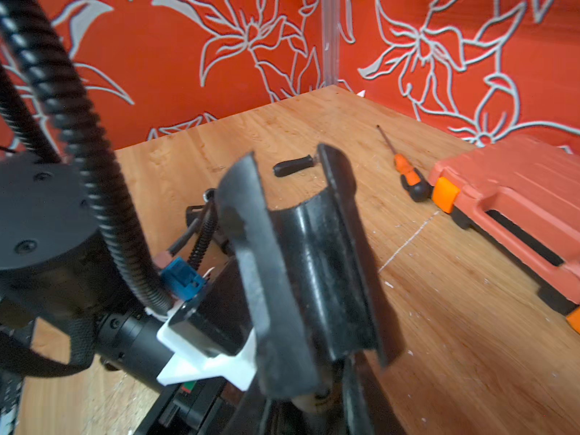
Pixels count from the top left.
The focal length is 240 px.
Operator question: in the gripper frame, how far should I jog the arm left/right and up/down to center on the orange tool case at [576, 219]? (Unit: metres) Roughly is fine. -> 0.28 metres to the right / 0.04 metres down
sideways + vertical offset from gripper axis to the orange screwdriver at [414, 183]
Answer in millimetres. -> 148 millimetres to the right / 40 millimetres down
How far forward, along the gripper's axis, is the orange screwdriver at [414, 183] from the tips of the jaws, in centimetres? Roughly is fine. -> Around 28 centimetres
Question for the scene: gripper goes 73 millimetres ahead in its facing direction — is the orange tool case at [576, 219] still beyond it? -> Yes
